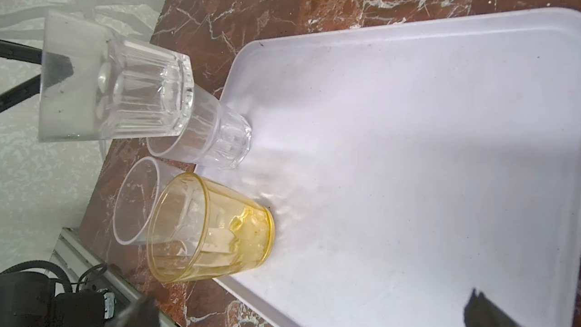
<question>how far in front of the tool tip is the tray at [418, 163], along the approach
Tell me briefly.</question>
<answer>About 147 mm along the axis.</answer>
<question>Is the tray left or right of the robot hand? Tell me briefly.</question>
<answer>Right, no doubt.</answer>
